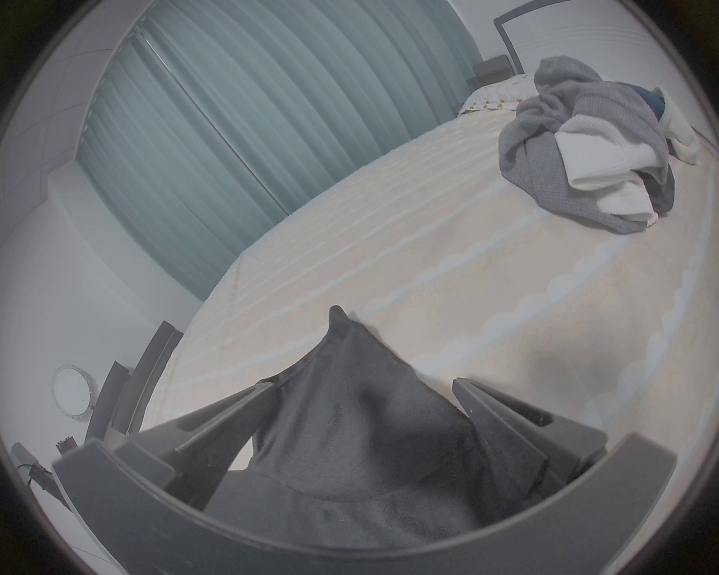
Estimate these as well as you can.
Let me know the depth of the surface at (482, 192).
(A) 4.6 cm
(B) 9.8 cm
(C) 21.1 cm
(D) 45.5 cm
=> C
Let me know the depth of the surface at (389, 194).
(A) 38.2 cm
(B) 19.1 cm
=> A
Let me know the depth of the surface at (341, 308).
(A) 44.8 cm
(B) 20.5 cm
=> B
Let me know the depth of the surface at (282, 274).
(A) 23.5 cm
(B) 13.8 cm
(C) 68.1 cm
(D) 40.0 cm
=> D
